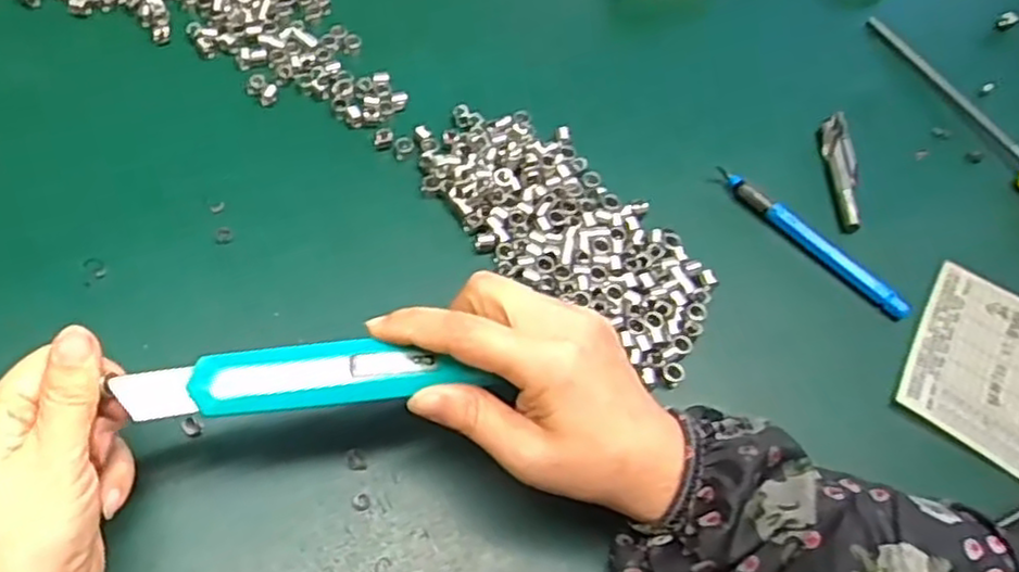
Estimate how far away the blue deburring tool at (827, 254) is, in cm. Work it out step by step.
Edge pixels: (721, 173), (908, 317)
Actual size across the line of sight ≈ 13.0 cm
Size in pixels = √((908 − 721)² + (317 − 173)²) = 236 px
Focal length ≈ 770 px
Distance from the camera = focal length × actual size / size in pixels = 770 × 13.0 / 236 = 42.4 cm
